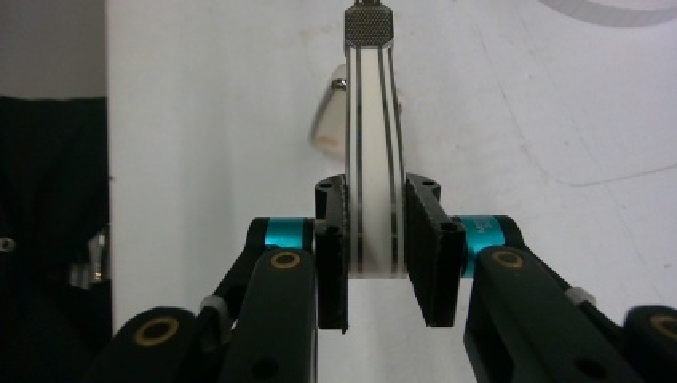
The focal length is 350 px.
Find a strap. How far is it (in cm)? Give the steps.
Pixel: (371, 158)
Edges: (345, 140), (400, 138)
Apparent size = sqrt((400 - 345)^2 + (140 - 138)^2) = 55 px
True size ≈ 1.5 cm
Depth = focal length * true size / apparent size = 350 * 1.5 / 55 = 9.5 cm
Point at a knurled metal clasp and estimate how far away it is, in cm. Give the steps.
Pixel: (368, 26)
Edges: (345, 24), (391, 24)
Apparent size = 391 - 345 = 46 px
True size ≈ 1.4 cm
Depth = focal length * true size / apparent size = 350 * 1.4 / 46 = 10.7 cm
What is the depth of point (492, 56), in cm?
24.2
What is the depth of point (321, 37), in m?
0.250
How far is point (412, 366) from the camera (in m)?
0.183
